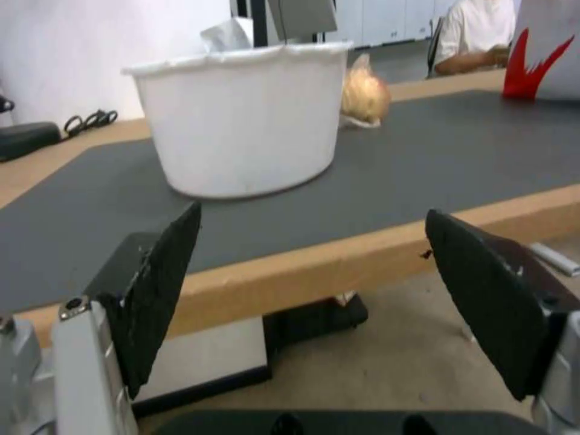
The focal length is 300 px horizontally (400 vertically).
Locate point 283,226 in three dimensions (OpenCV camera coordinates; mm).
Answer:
(-4, 5, 221)

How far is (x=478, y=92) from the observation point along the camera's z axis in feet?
2.010

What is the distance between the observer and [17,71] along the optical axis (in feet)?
2.206

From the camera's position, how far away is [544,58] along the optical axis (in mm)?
457

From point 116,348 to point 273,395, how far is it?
3.466 feet

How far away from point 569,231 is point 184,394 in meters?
1.102

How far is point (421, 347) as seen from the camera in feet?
3.736

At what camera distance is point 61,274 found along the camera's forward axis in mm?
191

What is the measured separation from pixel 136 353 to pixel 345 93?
0.411m

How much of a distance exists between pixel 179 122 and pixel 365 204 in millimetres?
161

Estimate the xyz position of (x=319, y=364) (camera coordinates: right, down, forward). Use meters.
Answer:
(0.117, 0.417, 1.119)

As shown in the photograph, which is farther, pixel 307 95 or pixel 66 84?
pixel 66 84

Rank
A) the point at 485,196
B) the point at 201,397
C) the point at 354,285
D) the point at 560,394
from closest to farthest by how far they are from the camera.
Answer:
the point at 560,394, the point at 354,285, the point at 485,196, the point at 201,397

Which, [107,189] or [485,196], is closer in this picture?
[485,196]

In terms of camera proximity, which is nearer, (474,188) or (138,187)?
(474,188)

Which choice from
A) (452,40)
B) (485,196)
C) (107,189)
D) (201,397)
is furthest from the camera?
(452,40)

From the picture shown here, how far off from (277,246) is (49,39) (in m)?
0.788

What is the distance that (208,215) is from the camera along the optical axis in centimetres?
24.6

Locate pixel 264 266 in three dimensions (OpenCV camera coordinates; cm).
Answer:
(-1.6, 2.3, 18.7)

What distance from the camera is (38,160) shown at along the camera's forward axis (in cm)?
47.1

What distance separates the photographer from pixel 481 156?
0.306 metres

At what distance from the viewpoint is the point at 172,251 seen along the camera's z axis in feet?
0.331

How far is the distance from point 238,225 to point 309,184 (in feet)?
0.273
